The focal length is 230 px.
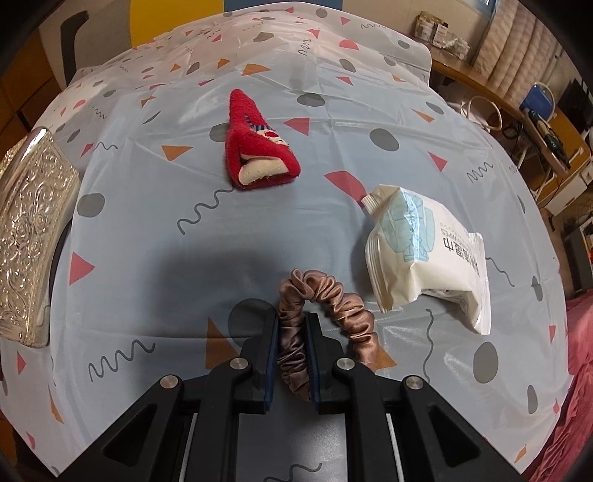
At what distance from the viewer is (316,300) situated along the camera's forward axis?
117 millimetres

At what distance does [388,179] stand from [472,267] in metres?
0.10

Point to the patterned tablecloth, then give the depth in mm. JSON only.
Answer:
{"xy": [185, 186], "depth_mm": 161}

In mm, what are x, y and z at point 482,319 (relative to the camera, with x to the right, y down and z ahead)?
(136, 43, 115)

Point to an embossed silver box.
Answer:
(29,237)

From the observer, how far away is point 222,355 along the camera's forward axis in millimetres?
117

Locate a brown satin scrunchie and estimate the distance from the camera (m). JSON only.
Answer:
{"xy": [325, 296], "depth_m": 0.116}

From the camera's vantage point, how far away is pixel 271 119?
193 mm

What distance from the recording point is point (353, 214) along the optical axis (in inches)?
6.12

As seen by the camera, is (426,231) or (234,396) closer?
(234,396)

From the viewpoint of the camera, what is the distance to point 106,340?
0.11 m

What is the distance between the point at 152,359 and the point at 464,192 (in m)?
0.30

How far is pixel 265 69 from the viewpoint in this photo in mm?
199

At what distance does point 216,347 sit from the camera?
118 mm

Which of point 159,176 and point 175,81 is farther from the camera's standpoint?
point 175,81

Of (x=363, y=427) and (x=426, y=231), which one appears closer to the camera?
(x=363, y=427)

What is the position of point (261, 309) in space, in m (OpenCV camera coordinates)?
(-0.017, 0.029, 0.128)

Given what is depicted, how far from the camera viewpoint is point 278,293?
0.13 meters

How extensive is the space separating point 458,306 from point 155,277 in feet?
0.70

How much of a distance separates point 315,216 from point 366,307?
2.71 inches

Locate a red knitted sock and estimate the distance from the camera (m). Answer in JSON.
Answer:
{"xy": [255, 144], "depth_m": 0.130}

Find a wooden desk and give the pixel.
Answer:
(515, 113)
